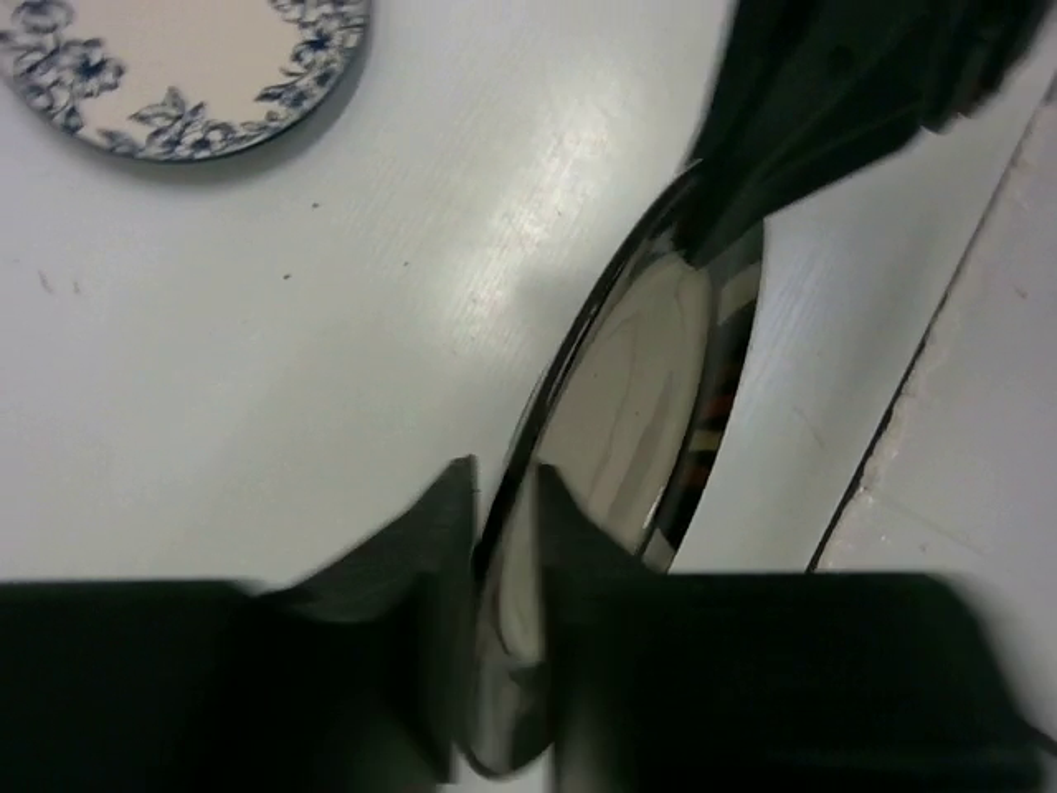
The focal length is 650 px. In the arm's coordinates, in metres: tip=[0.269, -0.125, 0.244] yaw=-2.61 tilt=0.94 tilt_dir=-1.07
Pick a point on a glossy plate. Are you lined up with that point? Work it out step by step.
Glossy plate: at (174, 81)
Where the gripper would land if lowered straight down: (510, 455)
Error right in the image ≈ -0.191 m
Error up in the image ≈ 0.217 m
Image right, in the arm's axes = (cos(yaw), sin(yaw)) = (cos(-2.61), sin(-2.61)) = (-0.862, -0.507)
Image up, in the arm's axes = (-sin(yaw), cos(yaw)) = (0.507, -0.862)
Move = error right * image right + error up * image up = -0.191 * (-0.862, -0.507) + 0.217 * (0.507, -0.862) = (0.275, -0.090) m
Target = tip + move = (0.269, -0.125) + (0.275, -0.090) = (0.544, -0.215) m
Length of the move = sqrt(0.275^2 + (-0.090)^2) = 0.289 m
Lined up (within 0.02 m)? 0.289 >= 0.02, so no
